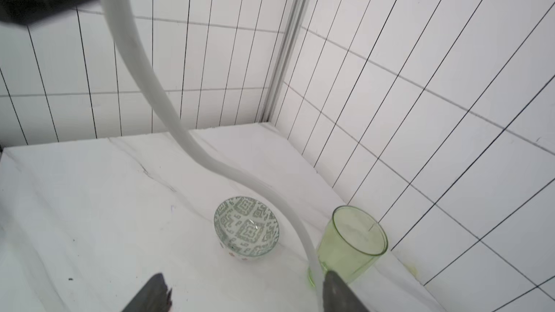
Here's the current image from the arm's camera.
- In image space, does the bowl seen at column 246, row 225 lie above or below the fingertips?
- Above
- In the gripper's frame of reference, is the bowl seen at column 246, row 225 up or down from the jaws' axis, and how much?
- Down: 25 centimetres
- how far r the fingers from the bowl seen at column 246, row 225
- Roughly 39 centimetres
